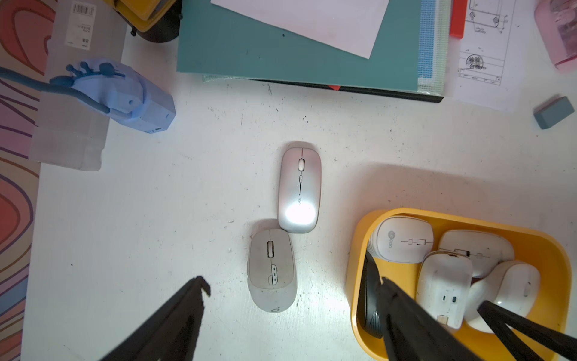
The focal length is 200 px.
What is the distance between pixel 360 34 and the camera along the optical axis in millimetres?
253

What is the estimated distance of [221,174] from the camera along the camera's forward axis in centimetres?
28.8

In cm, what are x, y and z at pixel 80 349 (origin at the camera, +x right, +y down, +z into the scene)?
(-29.5, 22.6, 28.3)

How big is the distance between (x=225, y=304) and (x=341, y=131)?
0.935 feet

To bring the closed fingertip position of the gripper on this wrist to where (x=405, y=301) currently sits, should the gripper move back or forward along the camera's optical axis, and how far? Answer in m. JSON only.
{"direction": "back", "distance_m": 0.019}

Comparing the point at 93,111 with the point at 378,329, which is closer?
the point at 378,329

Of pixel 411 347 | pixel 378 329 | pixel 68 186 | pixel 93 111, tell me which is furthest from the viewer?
pixel 68 186

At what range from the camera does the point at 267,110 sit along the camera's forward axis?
28.9 cm

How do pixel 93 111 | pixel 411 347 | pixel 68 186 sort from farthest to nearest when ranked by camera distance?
1. pixel 68 186
2. pixel 93 111
3. pixel 411 347

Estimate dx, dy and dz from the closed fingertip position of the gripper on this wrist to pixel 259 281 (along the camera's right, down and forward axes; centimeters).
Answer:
(-3.8, 7.1, 15.6)

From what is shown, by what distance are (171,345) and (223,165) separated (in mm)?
231

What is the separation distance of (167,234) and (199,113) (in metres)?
0.167

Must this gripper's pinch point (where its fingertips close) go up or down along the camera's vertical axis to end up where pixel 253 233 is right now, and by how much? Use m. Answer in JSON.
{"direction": "down", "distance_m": 0.025}

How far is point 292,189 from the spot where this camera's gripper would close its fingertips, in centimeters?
17.5

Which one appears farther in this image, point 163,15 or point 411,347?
point 163,15

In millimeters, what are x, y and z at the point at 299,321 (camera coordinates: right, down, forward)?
(14, 193, 288)

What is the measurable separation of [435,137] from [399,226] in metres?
0.136

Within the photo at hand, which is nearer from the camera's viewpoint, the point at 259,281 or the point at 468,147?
the point at 259,281

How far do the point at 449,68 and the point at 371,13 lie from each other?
142 millimetres

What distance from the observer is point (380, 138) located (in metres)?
0.291

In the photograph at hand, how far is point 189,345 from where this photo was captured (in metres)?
0.085

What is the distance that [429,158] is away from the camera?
29.2cm

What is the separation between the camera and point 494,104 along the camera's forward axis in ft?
0.961

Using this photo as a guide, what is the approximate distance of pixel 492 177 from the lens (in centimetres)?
29.2

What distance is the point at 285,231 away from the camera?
27.5 cm

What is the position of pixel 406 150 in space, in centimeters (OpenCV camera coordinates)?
(16.9, -3.6, 29.2)

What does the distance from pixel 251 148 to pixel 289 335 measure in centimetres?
25.7
